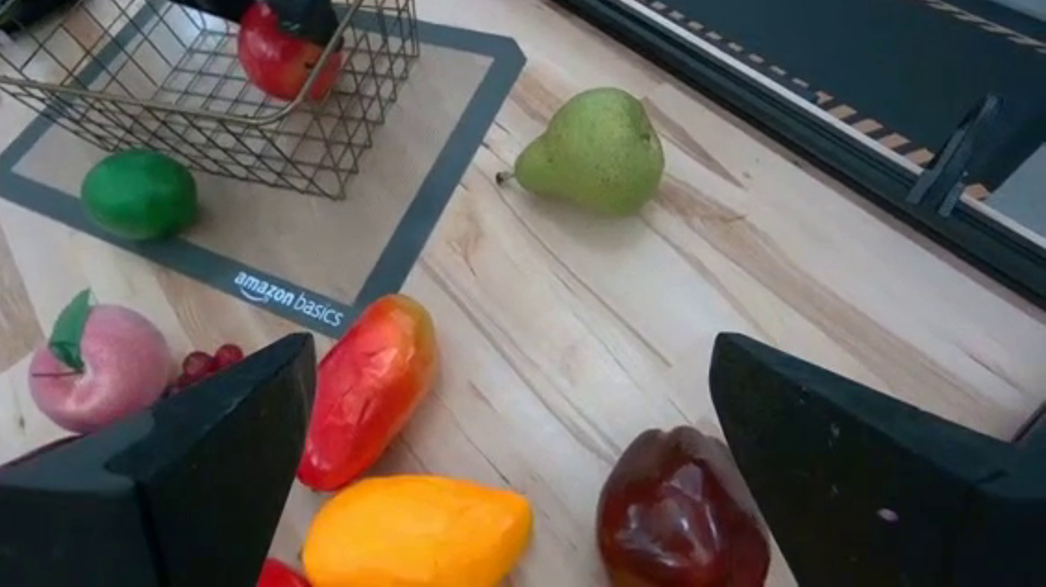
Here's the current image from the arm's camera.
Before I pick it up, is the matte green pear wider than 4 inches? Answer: no
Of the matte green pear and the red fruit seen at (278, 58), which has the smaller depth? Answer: the matte green pear
